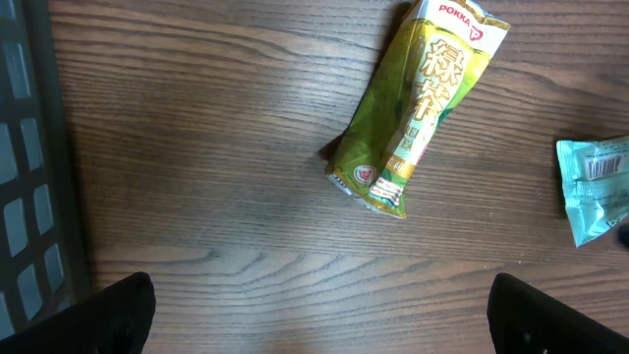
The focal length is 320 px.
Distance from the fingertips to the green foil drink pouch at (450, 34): 15.5 cm.
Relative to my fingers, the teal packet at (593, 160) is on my right.
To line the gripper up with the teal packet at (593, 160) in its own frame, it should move 22.6 cm right and 2.8 cm down.
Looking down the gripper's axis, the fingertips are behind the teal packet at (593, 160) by 16.6 cm.
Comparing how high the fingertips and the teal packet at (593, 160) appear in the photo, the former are lower.
